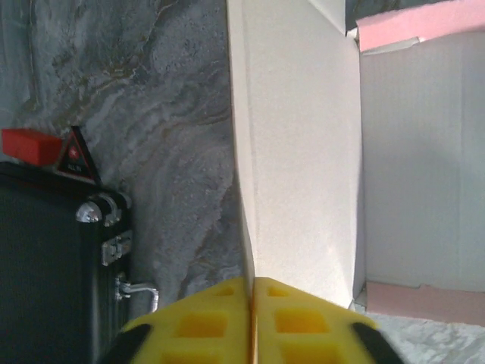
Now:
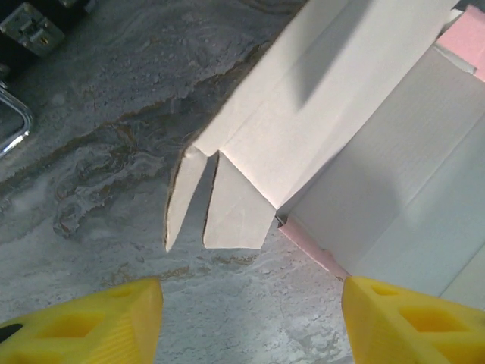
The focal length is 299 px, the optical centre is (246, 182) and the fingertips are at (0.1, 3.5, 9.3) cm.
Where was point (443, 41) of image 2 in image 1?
[366, 46]
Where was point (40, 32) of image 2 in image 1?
[120, 246]
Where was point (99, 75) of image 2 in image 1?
[164, 236]
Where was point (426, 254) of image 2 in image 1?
out of view
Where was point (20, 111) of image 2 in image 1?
[144, 288]
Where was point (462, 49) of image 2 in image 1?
[388, 38]
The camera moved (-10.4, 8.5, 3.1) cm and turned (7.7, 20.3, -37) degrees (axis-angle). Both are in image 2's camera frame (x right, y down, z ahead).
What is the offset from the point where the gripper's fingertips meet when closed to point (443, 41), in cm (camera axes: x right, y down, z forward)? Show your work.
Match in image 1: (366, 46)
Lens distortion: small
Corrected for the turn = (366, 46) rotated by (-7.7, -20.3, 37) degrees = (296, 155)
Shift in x = 296 - 443 = -147 px
Pixels from centre = 296 - 246 = 50 px
Depth = (focal length * move right - pixels from centre * move ahead) / shift = (299 * (-10.4) - 50 * 3.1) / (-147) = (-3109.6 - 155) / (-147) = -3264.6 / (-147) = 22.2 cm
Right of the camera ≈ 14.9 cm
Down from the camera ≈ -10.7 cm
From the fingertips = (right, down, depth) - fingertips = (14.9, -10.7, 22.2) - (0.1, 3.5, 9.3) = (14.8, -14.2, 12.9) cm
Between the fingers? no
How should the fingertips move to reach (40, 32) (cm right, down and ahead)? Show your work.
Match in image 1: (120, 246)
Lens distortion: small
Corrected for the turn = (120, 246) rotated by (-7.7, -20.3, 37) degrees = (-66, 153)
Shift in y = 153 - 32 = 121 px
Pixels from centre = 153 - 182 = -29 px
Depth = (focal length * move down - pixels from centre * move ahead) / shift = (299 * 8.5 - (-29) * 3.1) / 121 = (2541.5 - (-89.9)) / 121 = 2631.4 / 121 = 21.7 cm
Right of the camera ≈ -15.2 cm
Down from the camera ≈ -11.0 cm
From the fingertips = (right, down, depth) - fingertips = (-15.2, -11.0, 21.7) - (0.1, 3.5, 9.3) = (-15.3, -14.5, 12.4) cm
Between the fingers? no
